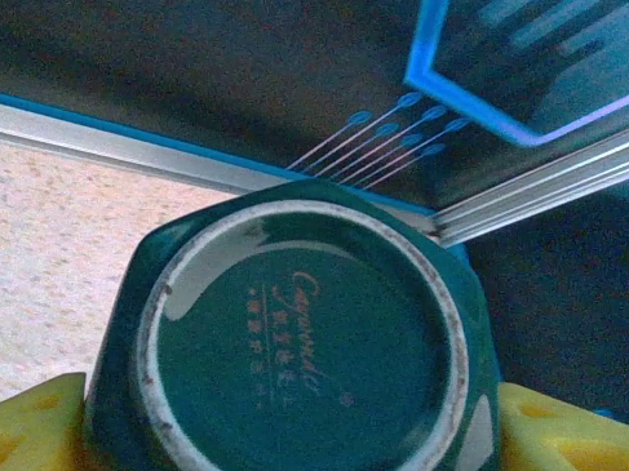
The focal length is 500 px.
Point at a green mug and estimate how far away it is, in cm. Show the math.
Position in the image: (296, 383)
Opposite edges: (98, 360), (495, 360)
Size in pixels = 495 - 98 = 397 px
True size: about 5.9 cm
Distance = focal length * true size / size in pixels = 500 * 5.9 / 397 = 7.4 cm
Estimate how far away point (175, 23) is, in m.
0.304
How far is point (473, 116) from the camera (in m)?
0.449
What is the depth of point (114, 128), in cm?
37.7
